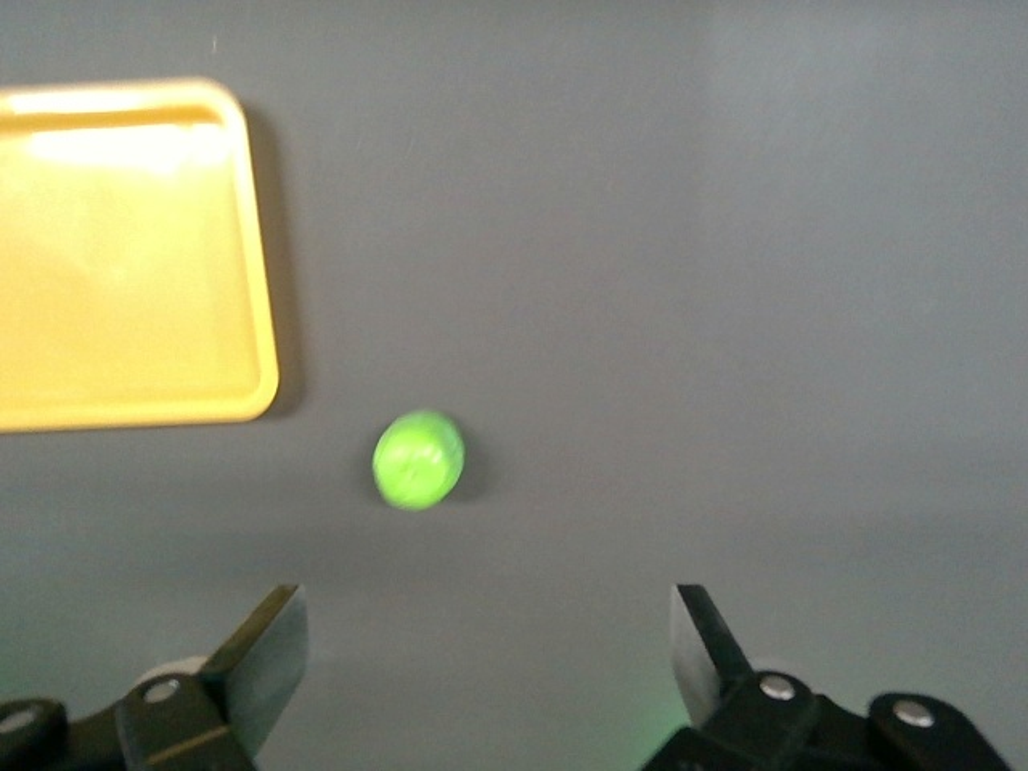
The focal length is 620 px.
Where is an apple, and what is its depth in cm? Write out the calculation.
Pixel: (420, 461)
Edge pixels: (383, 496), (454, 424)
Size in the image = √((454 - 383)² + (496 - 424)²) = 101 px
True size ≈ 8.4 cm
Depth = focal length × true size / size in the image = 620 × 8.4 / 101 = 51.6 cm
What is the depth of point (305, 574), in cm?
58.5
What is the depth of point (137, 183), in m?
0.513
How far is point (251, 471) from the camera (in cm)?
56.4
